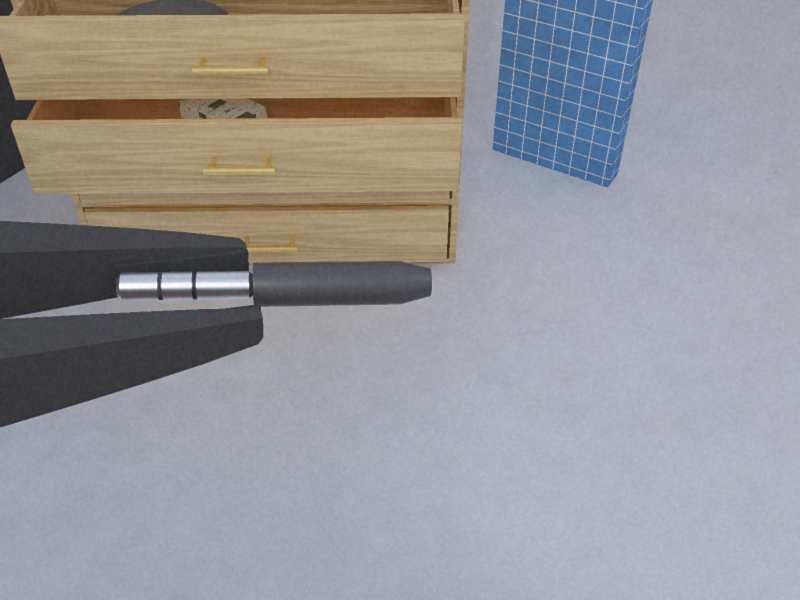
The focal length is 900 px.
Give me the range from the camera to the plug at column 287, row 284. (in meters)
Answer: 0.2
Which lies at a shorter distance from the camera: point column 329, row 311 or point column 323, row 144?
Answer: point column 323, row 144
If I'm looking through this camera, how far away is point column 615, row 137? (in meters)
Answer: 1.7
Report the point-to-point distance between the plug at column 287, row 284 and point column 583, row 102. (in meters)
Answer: 1.6
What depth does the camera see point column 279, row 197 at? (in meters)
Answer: 1.5
